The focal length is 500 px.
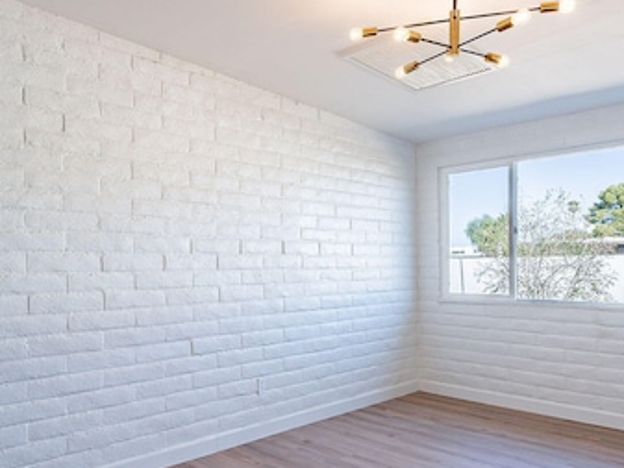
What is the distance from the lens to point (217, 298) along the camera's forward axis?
3226 mm

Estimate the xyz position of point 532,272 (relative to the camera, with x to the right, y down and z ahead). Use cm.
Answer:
(184, 35, 464)

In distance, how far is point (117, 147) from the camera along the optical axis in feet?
8.96

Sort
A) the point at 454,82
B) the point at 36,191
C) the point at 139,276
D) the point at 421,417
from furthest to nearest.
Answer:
the point at 421,417 → the point at 454,82 → the point at 139,276 → the point at 36,191

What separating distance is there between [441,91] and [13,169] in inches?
112

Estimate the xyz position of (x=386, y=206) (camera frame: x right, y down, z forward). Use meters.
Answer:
(0.64, -0.24, 4.82)

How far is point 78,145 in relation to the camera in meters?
2.56

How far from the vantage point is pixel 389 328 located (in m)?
4.75

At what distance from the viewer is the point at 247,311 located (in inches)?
134

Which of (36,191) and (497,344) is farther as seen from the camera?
(497,344)

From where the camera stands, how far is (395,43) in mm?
2937

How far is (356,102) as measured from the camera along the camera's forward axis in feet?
13.2

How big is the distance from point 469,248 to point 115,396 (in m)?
3.54

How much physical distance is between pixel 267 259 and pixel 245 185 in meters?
0.55

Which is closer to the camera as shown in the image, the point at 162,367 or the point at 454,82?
the point at 162,367

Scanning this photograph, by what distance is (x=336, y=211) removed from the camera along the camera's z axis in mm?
4251

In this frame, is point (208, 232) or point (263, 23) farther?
point (208, 232)

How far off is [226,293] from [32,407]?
1.38 m

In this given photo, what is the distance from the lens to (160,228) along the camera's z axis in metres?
2.91

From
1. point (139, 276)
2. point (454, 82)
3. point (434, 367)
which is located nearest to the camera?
point (139, 276)

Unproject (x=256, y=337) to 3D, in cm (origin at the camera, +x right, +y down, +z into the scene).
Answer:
(-41, 73, 347)

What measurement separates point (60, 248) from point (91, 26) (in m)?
1.22

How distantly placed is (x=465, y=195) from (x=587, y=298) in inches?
53.0
